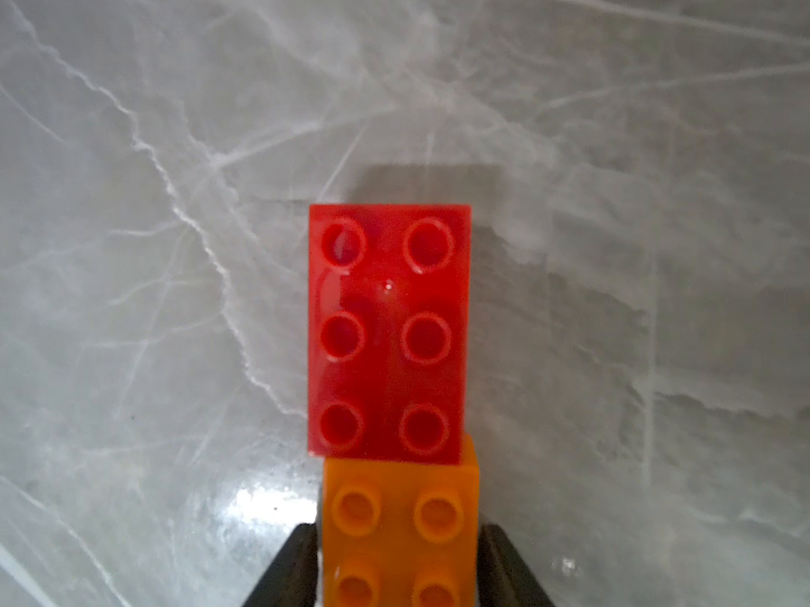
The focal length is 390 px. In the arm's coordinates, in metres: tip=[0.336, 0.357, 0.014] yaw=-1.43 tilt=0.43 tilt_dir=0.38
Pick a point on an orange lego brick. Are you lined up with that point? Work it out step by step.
Orange lego brick: pixel (398, 510)
Spot straight below the gripper: (398, 547)
Error right in the image ≈ 0.001 m
Error up in the image ≈ 0.016 m
Image right, in the arm's axes = (cos(yaw), sin(yaw)) = (cos(-1.43), sin(-1.43)) = (0.140, -0.990)
Image up, in the arm's axes = (-sin(yaw), cos(yaw)) = (0.990, 0.140)
Move = error right × image right + error up × image up = 0.001 × (0.140, -0.990) + 0.016 × (0.990, 0.140) = (0.016, 0.001) m
Goal = tip + move = (0.336, 0.357) + (0.016, 0.001) = (0.352, 0.358) m
Length of the move = √(0.016² + 0.001²) = 0.016 m
Lined up (within 0.02 m)? 0.016 < 0.02, so yes
